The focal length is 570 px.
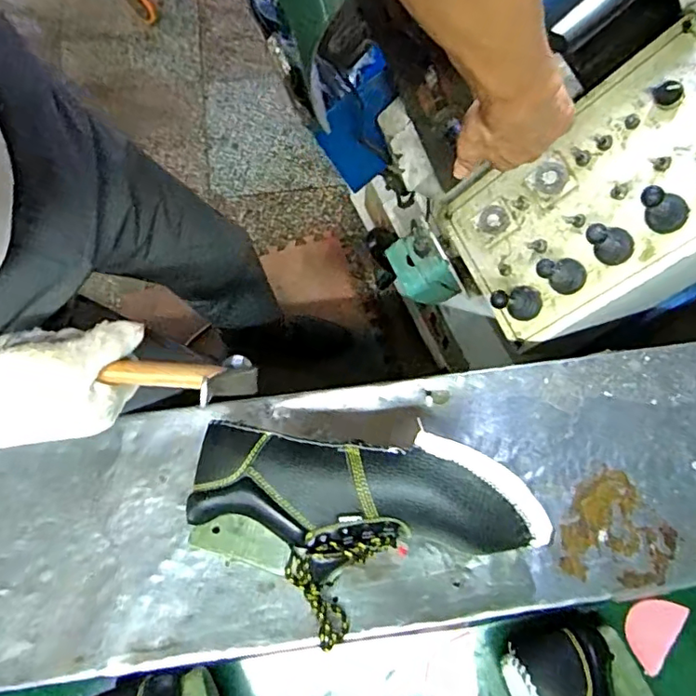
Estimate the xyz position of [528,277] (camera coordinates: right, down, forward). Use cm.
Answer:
(22.0, -8.6, 69.3)

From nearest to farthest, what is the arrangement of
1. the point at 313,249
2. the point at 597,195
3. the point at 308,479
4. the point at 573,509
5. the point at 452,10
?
1. the point at 452,10
2. the point at 308,479
3. the point at 573,509
4. the point at 597,195
5. the point at 313,249

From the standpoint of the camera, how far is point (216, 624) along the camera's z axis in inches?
19.37

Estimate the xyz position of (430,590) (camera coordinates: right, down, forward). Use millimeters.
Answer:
(74, 217, 508)

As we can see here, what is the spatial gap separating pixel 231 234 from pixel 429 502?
0.468 meters

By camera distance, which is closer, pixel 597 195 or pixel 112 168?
pixel 112 168

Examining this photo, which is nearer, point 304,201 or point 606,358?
point 606,358

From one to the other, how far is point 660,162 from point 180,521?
611mm

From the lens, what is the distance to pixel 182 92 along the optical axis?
159.9 cm

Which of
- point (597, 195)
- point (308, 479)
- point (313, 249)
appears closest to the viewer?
point (308, 479)

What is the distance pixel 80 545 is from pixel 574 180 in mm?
643

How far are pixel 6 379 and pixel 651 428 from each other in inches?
22.22

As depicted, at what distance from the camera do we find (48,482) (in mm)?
553

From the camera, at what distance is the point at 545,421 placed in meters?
0.569

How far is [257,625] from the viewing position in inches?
19.34

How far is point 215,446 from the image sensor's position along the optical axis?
48.9cm

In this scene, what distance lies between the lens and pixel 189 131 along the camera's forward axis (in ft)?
5.116

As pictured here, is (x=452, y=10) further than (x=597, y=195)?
No

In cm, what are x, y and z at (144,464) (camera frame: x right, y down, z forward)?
(-19.5, 11.2, 55.2)

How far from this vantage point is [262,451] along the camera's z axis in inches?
18.82

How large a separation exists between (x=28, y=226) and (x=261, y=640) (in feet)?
1.330

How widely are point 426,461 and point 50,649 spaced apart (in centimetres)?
35.5

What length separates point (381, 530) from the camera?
46.7 cm
